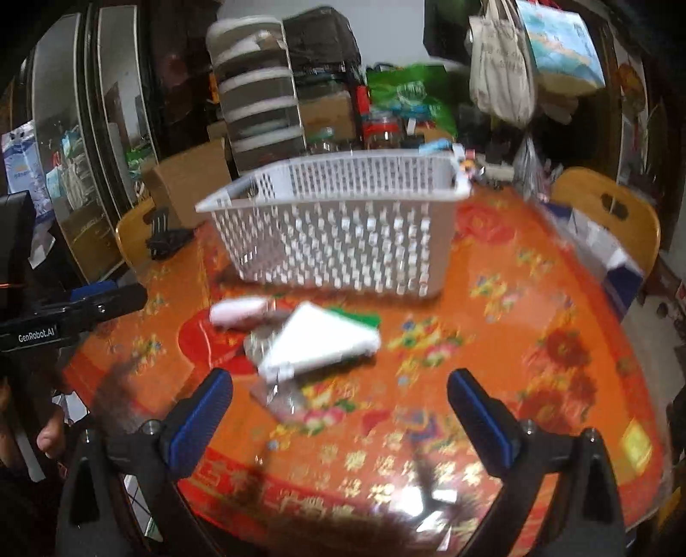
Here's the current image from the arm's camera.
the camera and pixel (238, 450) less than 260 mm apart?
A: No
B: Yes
B
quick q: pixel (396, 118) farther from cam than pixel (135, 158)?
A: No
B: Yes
A
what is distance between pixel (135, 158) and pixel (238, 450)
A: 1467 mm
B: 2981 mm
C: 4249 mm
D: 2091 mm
D
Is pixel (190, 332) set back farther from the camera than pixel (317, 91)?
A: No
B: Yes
A
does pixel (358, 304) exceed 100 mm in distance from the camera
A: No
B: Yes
B
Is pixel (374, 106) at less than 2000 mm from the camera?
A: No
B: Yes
B
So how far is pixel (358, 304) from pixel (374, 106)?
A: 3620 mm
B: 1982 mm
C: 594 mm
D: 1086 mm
D
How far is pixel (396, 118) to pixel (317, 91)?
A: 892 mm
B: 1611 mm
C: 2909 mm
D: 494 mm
D
